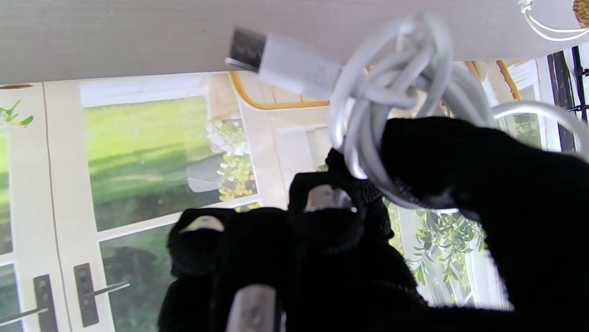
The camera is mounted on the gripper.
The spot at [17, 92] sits 314 millimetres from the camera.
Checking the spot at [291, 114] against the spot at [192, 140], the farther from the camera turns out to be the spot at [291, 114].
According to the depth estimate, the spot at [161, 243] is 344 millimetres from the camera.
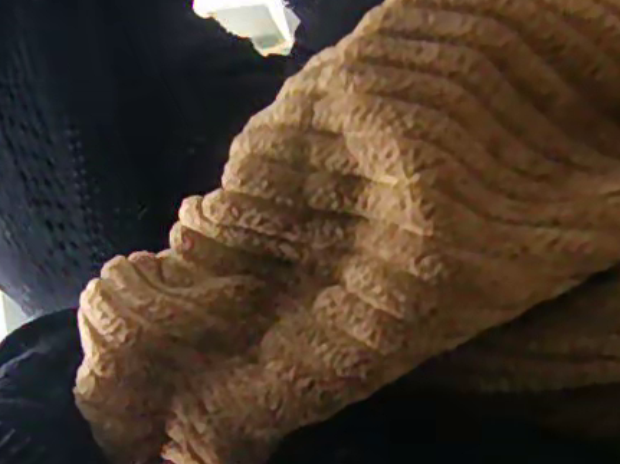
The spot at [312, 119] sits 94 millimetres from the camera.
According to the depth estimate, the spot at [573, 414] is 101 millimetres from the camera.
